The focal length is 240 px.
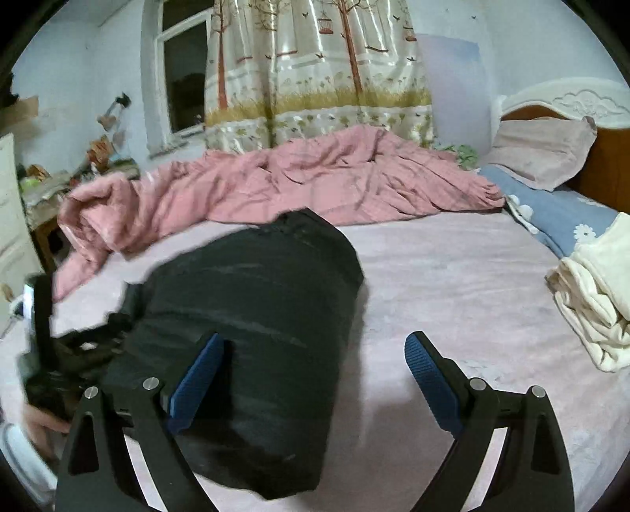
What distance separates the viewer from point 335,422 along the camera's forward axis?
0.17 m

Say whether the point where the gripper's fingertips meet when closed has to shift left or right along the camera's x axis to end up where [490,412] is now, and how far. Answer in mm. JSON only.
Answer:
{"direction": "right", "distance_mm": 54}

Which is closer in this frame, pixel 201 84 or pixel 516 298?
pixel 516 298

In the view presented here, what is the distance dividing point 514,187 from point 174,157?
1.76 metres

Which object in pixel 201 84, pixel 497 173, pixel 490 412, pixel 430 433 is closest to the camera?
pixel 490 412

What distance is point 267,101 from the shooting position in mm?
1010

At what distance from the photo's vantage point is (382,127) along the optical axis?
100.9 centimetres

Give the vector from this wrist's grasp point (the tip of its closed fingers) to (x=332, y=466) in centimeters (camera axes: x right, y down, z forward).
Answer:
(1.3, 11.1, 0.3)

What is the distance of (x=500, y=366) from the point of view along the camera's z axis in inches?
6.77

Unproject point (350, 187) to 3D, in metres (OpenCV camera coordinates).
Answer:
(0.085, -0.180, 0.532)

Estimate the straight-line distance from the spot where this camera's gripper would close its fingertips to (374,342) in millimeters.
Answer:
134

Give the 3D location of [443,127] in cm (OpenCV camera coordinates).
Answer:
(70.1, -74.6, 102.0)

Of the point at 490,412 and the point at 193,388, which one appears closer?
the point at 490,412

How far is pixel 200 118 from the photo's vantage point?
1318 mm

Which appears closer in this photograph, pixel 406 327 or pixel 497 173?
pixel 406 327

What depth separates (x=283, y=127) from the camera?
3.520ft

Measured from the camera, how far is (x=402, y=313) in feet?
0.89

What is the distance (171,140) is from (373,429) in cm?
191.7

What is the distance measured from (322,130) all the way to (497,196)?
851 mm

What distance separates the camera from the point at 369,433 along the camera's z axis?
153 millimetres

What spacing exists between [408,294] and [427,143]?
1127 millimetres

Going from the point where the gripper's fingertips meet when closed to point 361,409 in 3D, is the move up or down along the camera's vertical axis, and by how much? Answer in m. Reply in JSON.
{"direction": "down", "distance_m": 0.085}

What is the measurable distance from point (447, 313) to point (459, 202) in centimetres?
36.0

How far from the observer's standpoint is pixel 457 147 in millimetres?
1047

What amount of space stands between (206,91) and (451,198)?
1291 millimetres

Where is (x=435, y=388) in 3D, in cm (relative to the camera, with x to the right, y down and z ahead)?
(4.7, 4.7, 7.6)

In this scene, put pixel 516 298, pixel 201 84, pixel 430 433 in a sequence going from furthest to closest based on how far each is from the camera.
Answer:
pixel 201 84, pixel 516 298, pixel 430 433
